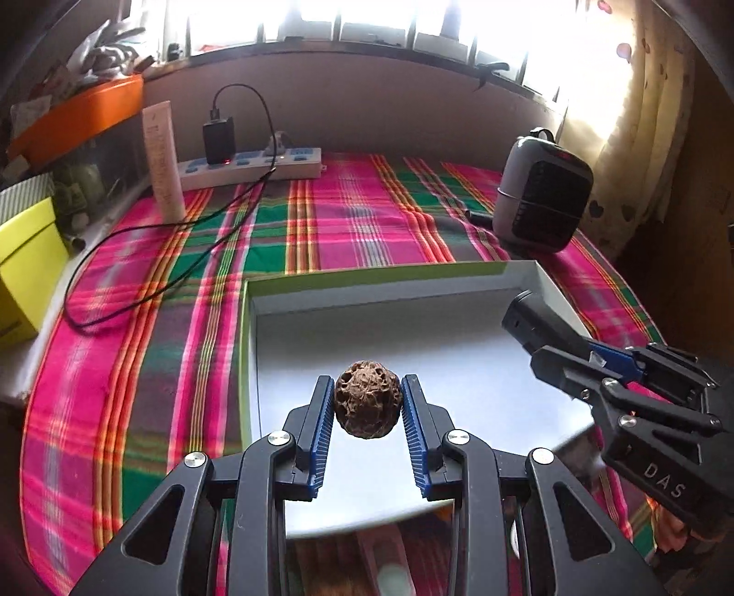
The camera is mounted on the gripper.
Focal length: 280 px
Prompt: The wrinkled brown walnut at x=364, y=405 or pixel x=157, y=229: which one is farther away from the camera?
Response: pixel x=157, y=229

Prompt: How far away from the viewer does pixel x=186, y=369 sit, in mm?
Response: about 159 mm

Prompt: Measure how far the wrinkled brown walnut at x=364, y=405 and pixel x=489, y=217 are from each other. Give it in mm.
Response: about 312 mm

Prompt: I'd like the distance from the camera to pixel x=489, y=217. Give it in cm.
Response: about 32.2 cm

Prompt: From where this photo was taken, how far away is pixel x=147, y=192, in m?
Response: about 0.327 m

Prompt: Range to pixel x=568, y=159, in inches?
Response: about 8.4 in

